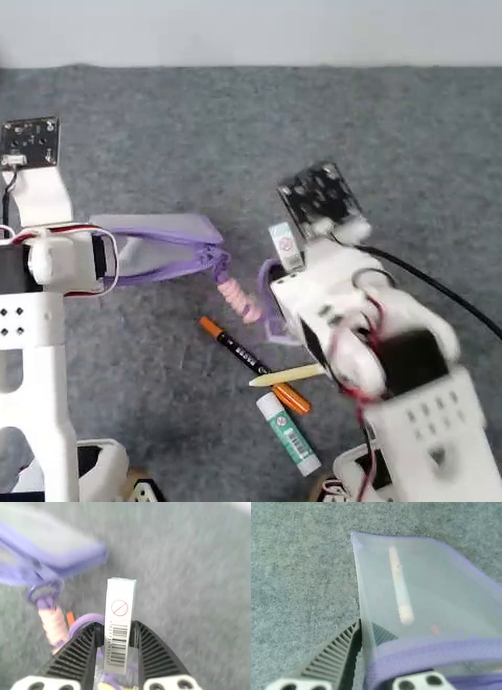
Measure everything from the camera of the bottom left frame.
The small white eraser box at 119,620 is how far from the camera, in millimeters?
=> 113 millimeters.
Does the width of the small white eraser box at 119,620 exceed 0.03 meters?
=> No.
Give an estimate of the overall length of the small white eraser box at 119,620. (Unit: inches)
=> 2.6 inches.
